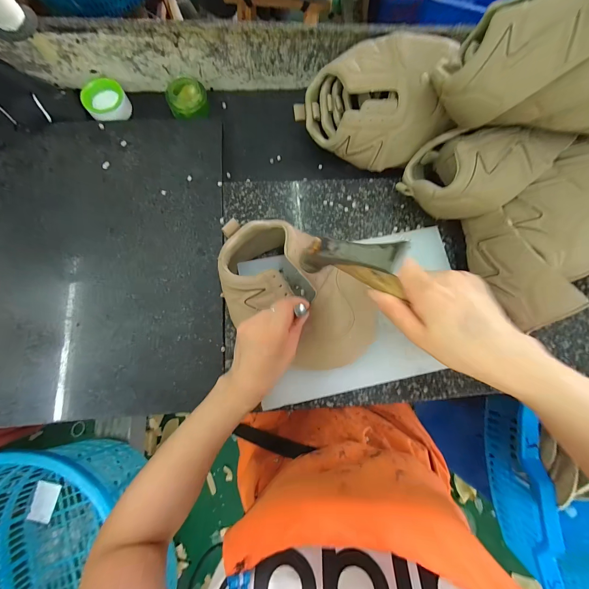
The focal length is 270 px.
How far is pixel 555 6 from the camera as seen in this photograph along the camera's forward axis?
25.4cm

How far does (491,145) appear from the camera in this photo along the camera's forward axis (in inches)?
12.95

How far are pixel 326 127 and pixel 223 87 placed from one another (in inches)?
8.38

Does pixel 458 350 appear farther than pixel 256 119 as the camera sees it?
No

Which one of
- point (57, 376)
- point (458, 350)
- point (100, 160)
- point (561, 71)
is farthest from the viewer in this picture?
point (100, 160)

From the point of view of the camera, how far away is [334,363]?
34.6 cm

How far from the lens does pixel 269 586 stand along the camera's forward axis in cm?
17.5

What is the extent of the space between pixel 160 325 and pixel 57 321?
0.14m

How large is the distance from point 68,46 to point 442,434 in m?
1.40

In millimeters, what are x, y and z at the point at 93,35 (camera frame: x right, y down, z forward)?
(-286, -370, 386)

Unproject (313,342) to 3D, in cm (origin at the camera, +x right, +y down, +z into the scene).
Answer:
(2.4, 6.1, 34.7)

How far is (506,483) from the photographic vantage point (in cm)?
54.9

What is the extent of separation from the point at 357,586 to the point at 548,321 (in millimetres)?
325

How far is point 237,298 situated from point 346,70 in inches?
13.82

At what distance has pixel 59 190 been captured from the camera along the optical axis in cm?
41.3

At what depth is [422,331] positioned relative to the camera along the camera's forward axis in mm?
227

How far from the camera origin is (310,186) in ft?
1.43

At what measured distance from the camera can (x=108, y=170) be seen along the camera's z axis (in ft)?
1.39

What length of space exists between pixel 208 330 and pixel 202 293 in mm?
55

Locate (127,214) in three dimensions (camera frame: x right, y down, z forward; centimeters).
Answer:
(-25.6, -12.2, 41.5)

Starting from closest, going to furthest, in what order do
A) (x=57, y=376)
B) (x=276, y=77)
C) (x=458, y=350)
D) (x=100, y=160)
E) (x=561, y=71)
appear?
(x=458, y=350), (x=561, y=71), (x=57, y=376), (x=100, y=160), (x=276, y=77)

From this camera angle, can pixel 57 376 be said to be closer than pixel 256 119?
Yes

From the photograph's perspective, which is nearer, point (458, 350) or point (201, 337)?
point (458, 350)
